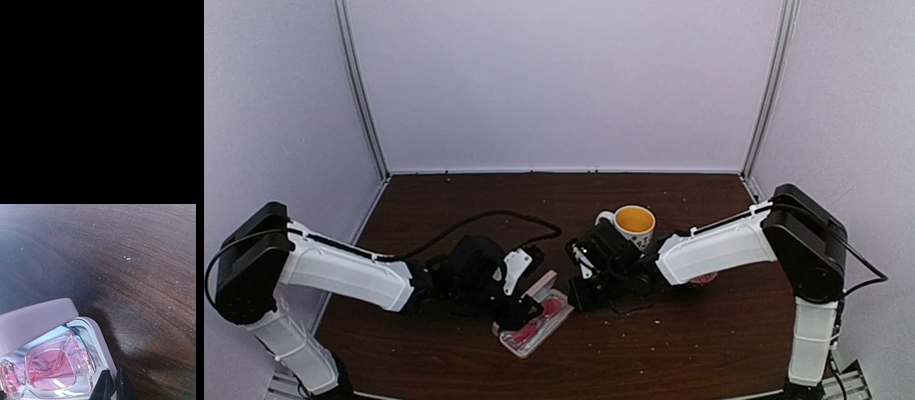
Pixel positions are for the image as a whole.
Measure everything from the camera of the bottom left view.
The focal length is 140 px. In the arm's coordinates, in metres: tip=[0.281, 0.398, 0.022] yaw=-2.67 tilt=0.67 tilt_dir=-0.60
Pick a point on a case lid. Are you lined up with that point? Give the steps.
Case lid: pixel (25, 321)
Where the gripper would land, going straight down: (113, 375)
Error right in the picture ≈ -0.031 m
Error up in the picture ≈ 0.039 m
Picture right, in the arm's axes = (cos(yaw), sin(yaw)) = (cos(-2.67), sin(-2.67)) = (-0.891, -0.454)
Picture up, in the arm's axes = (-sin(yaw), cos(yaw)) = (0.454, -0.891)
Move = error right · picture right + error up · picture up = -0.031 · (-0.891, -0.454) + 0.039 · (0.454, -0.891) = (0.045, -0.021) m
New position = tip + move = (0.281, 0.398) + (0.045, -0.021) = (0.326, 0.377) m
Length of the move = √(0.045² + (-0.021)²) = 0.050 m
Lined up (within 0.02 m)? 0.050 ≥ 0.02, so no
